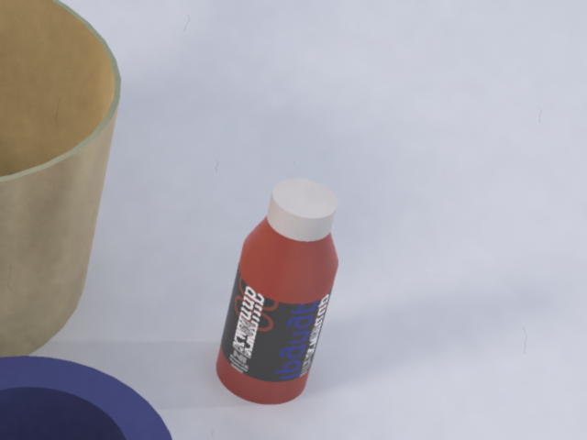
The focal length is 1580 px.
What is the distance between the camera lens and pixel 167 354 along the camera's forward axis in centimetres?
77.1

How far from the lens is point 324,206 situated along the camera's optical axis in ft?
2.327

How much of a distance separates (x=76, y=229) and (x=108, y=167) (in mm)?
159

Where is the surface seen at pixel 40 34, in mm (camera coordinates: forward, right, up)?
(806, -129, 95)

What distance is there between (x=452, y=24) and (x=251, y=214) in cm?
29.6

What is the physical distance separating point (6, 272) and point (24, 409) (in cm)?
6.5

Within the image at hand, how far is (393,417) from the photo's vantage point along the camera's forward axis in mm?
767

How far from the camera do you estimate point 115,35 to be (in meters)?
1.002

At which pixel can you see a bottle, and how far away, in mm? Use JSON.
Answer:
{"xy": [280, 296], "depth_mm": 717}

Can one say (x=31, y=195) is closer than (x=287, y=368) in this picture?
Yes

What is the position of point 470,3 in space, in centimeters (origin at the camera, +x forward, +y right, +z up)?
(113.5, 12.7, 15.6)

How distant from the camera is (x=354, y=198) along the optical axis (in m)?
0.909

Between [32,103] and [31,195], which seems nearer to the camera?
[31,195]

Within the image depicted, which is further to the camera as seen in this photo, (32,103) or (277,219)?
(32,103)

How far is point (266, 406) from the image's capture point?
75.5 cm

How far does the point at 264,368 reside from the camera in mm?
742

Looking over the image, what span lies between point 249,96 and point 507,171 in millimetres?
165

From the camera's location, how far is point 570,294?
0.876m
